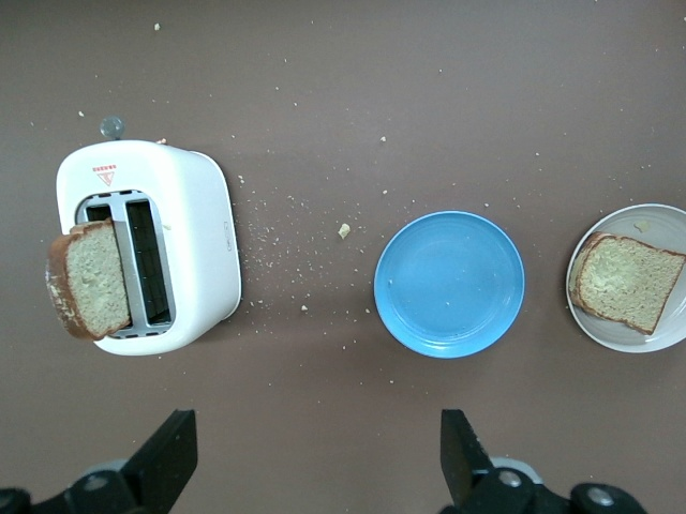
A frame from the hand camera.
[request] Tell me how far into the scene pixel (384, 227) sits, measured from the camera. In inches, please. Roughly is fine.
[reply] 22 inches
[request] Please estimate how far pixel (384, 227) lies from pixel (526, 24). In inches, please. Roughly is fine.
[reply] 12 inches
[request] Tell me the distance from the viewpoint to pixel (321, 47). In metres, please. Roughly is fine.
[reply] 0.53 metres
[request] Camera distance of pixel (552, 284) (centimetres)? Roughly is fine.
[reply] 57 centimetres
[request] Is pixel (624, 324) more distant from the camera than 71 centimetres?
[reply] No
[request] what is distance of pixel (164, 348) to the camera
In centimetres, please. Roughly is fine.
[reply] 43 centimetres
